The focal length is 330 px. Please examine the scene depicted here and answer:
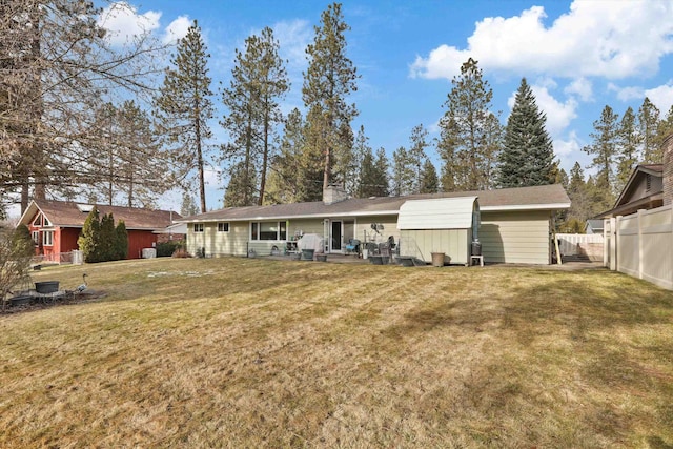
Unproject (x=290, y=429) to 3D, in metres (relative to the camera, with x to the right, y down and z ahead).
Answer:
(-0.35, 1.59, 2.55)

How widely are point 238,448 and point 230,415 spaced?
42cm

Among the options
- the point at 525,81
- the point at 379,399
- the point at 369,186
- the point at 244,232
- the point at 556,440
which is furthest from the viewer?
the point at 369,186

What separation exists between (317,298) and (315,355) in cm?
278

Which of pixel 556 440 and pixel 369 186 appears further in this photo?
pixel 369 186

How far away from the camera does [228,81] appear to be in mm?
24750

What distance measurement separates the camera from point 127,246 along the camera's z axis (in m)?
22.3

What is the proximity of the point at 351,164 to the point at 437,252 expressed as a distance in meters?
25.7

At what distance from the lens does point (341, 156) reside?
27047 mm

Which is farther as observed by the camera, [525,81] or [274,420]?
[525,81]

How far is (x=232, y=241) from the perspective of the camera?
62.8 ft

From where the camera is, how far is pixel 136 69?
13.1 feet

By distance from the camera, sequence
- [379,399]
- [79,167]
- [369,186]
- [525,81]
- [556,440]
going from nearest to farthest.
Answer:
[556,440] → [379,399] → [79,167] → [525,81] → [369,186]

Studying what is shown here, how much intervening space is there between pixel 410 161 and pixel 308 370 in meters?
33.9

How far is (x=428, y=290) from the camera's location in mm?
6898

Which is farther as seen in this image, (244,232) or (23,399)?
(244,232)

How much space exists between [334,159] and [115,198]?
22459 millimetres

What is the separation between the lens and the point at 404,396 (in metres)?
2.97

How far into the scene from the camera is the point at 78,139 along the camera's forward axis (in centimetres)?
358

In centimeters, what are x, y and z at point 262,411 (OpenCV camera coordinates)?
(-63, 159, 279)

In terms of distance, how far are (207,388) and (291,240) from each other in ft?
44.4

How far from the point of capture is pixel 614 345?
3.89 metres

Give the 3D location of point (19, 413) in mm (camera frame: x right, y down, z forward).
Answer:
(-2692, 1607, 2793)
